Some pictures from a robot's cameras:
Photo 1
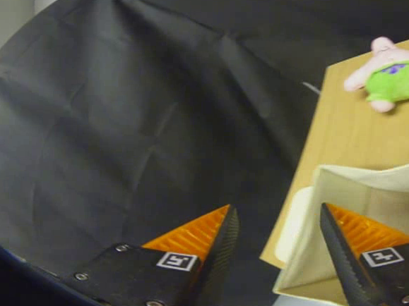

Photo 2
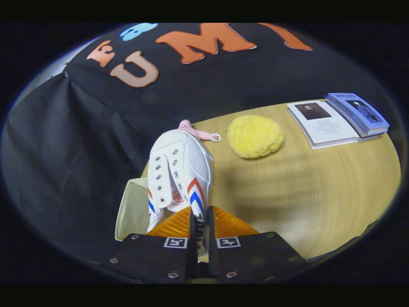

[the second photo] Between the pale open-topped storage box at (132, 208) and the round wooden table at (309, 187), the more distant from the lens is the pale open-topped storage box.
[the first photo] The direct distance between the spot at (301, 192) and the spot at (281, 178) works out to 52.0 centimeters.
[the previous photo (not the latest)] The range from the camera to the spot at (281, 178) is 99.5 centimeters.
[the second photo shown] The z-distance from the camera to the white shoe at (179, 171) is 13.6 centimeters.
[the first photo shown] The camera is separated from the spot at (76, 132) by 66.1 centimeters.
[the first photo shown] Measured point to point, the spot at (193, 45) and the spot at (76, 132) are 52.9 centimeters apart.
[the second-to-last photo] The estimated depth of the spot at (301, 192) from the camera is 49.1 centimeters.
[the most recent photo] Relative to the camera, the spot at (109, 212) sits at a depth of 73.4 centimeters.
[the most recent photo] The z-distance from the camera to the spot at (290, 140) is 37.5 centimeters.
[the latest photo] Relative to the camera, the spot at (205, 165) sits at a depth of 14.3 centimeters.
